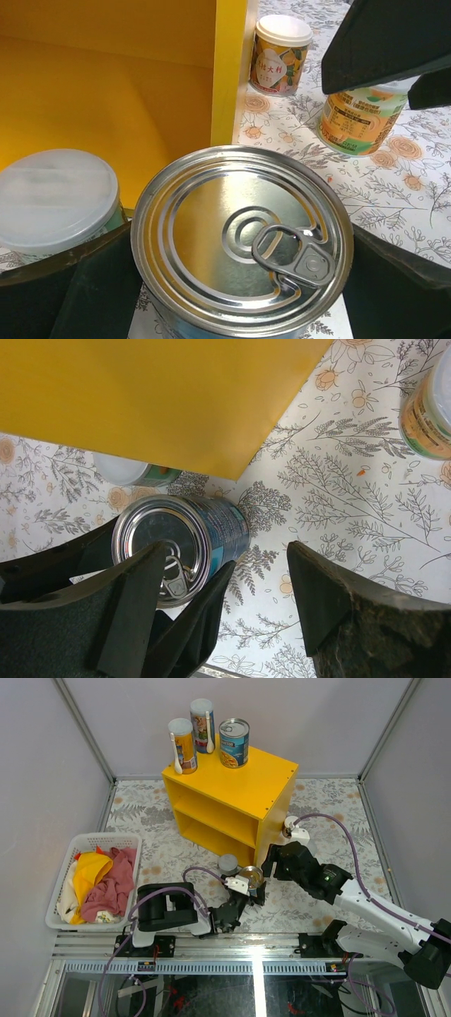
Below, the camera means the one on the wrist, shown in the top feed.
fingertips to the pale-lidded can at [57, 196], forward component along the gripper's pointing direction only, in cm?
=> 1.9 centimeters
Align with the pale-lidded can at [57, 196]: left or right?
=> Left
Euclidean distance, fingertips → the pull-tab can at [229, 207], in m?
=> 0.030 meters
